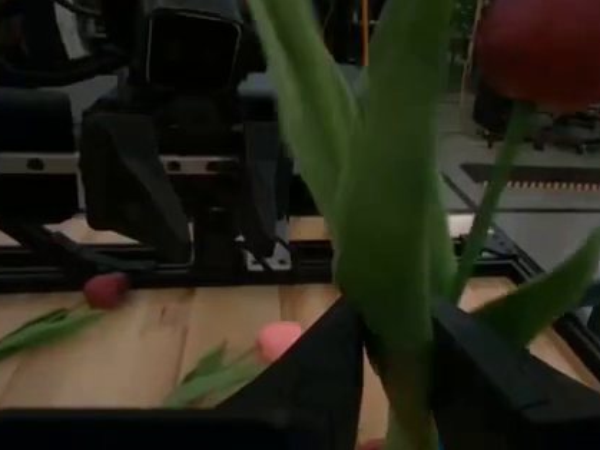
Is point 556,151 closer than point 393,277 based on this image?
No

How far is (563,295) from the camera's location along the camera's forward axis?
4.39 inches

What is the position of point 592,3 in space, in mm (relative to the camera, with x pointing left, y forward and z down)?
(-58, 87, -44)

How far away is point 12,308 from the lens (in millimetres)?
493

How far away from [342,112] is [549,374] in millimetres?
71

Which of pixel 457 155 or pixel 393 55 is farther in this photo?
pixel 457 155

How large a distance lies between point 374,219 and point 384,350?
0.092 ft

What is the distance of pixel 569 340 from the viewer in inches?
17.68

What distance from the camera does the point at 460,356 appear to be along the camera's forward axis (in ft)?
0.25

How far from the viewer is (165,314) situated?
1.601 ft

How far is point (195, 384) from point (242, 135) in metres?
0.24

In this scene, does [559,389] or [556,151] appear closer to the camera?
[559,389]

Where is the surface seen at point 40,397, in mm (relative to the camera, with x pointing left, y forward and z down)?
(206, 391, 138)

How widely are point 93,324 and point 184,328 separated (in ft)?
0.28

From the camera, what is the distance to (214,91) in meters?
0.25

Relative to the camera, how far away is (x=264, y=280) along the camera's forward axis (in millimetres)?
536

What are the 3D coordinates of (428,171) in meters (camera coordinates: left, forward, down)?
(-0.024, 0.085, -0.010)

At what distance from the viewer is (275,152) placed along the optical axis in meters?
0.24

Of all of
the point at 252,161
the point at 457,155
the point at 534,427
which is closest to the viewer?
the point at 534,427

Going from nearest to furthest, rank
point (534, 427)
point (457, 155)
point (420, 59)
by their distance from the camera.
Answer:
point (534, 427)
point (420, 59)
point (457, 155)

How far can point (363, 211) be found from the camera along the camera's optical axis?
0.298 ft

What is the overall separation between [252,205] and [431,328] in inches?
4.93
